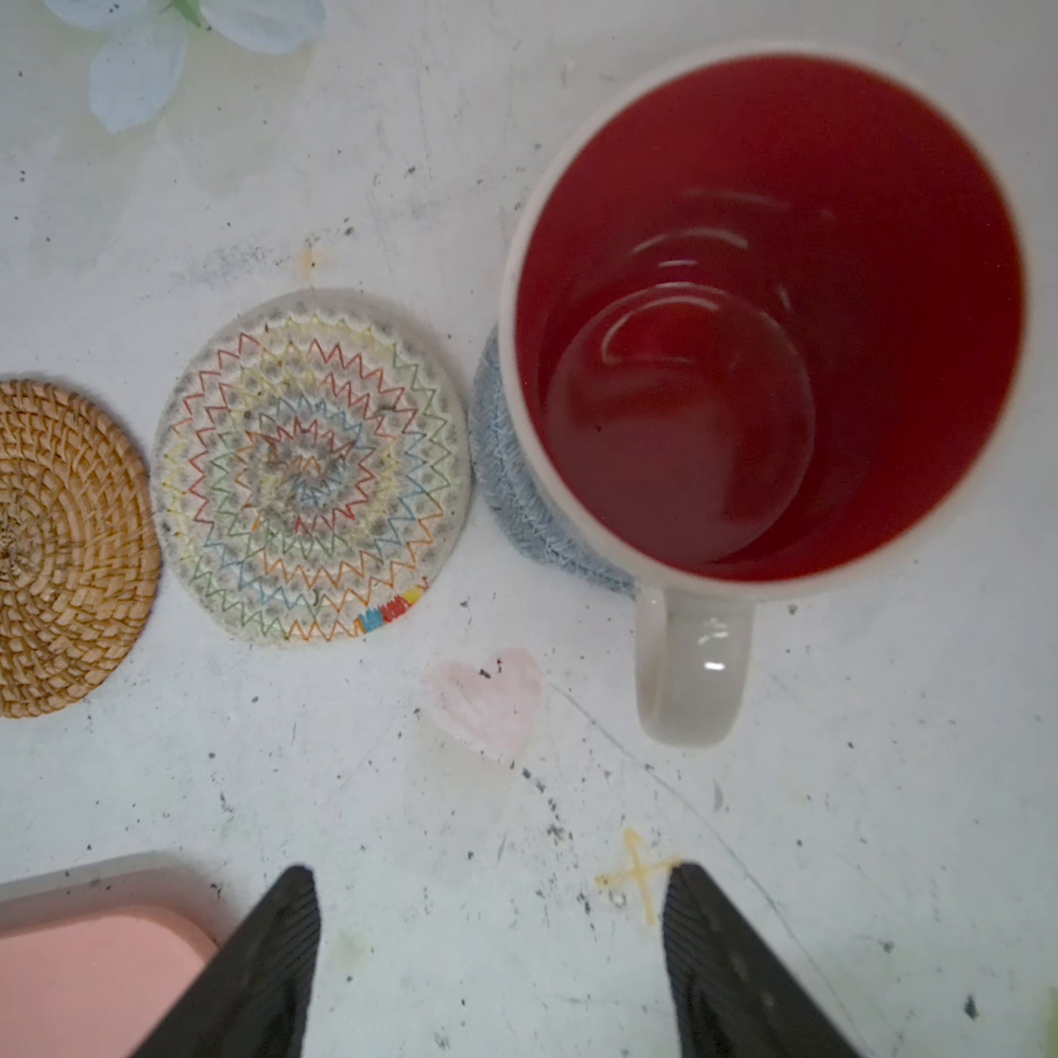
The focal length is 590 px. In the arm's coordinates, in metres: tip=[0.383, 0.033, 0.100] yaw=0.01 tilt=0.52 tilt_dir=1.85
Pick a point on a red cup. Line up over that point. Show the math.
Red cup: pixel (763, 288)
Where the gripper would land: (527, 742)
Gap right in the image ≈ 0.064 m
Gap up in the image ≈ 0.118 m
Image right, in the arm's axes = (cos(yaw), sin(yaw)) = (cos(0.01), sin(0.01)) = (1.000, 0.010)
Image up, in the arm's axes = (-sin(yaw), cos(yaw)) = (-0.010, 1.000)
Move = gap right × image right + gap up × image up = 0.064 × (1.000, 0.010) + 0.118 × (-0.010, 1.000) = (0.063, 0.119) m
New position = tip + move = (0.383, 0.033) + (0.063, 0.119) = (0.446, 0.152) m
Length of the move = √(0.063² + 0.119²) = 0.135 m
Lined up before moving (within 0.02 m)? 0.135 ≥ 0.02, so no
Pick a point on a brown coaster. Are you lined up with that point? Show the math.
Brown coaster: pixel (17, 556)
Where the gripper would land: (527, 742)
Gap right in the image ≈ -0.171 m
Gap up in the image ≈ 0.055 m
Image right, in the arm's axes = (cos(yaw), sin(yaw)) = (cos(0.01), sin(0.01)) = (1.000, 0.010)
Image up, in the arm's axes = (-sin(yaw), cos(yaw)) = (-0.010, 1.000)
Move = gap right × image right + gap up × image up = -0.171 × (1.000, 0.010) + 0.055 × (-0.010, 1.000) = (-0.172, 0.053) m
New position = tip + move = (0.383, 0.033) + (-0.172, 0.053) = (0.211, 0.086) m
Length of the move = √((-0.172)² + 0.053²) = 0.180 m
Lined up (within 0.02 m)? 0.180 ≥ 0.02, so no
